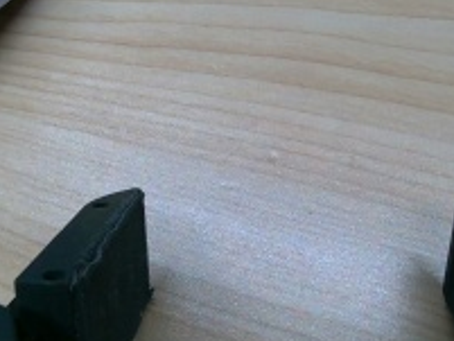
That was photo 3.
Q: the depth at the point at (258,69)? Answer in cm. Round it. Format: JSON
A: {"value_cm": 14}
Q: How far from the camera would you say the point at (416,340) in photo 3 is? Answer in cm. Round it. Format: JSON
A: {"value_cm": 10}
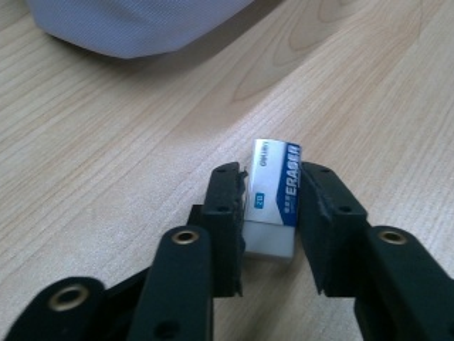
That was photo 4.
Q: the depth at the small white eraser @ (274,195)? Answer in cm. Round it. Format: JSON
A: {"value_cm": 9}
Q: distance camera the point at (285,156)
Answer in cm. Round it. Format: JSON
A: {"value_cm": 10}
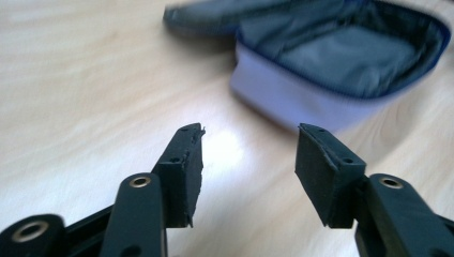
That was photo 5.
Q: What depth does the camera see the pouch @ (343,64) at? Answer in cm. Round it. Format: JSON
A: {"value_cm": 22}
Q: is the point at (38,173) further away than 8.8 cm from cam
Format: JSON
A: {"value": true}
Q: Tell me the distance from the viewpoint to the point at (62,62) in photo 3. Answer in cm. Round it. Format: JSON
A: {"value_cm": 14}
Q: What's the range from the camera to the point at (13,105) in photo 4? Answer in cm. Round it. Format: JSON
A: {"value_cm": 14}
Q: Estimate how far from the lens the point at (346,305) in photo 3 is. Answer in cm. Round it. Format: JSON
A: {"value_cm": 10}
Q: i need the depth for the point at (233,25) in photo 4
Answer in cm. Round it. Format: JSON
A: {"value_cm": 17}
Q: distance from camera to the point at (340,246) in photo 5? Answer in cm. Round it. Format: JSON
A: {"value_cm": 13}
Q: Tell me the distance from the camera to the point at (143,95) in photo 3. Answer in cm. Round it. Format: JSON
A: {"value_cm": 14}
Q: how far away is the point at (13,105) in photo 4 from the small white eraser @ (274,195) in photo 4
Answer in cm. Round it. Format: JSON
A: {"value_cm": 12}
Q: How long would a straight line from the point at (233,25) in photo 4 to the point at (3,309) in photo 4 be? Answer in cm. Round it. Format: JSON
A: {"value_cm": 16}
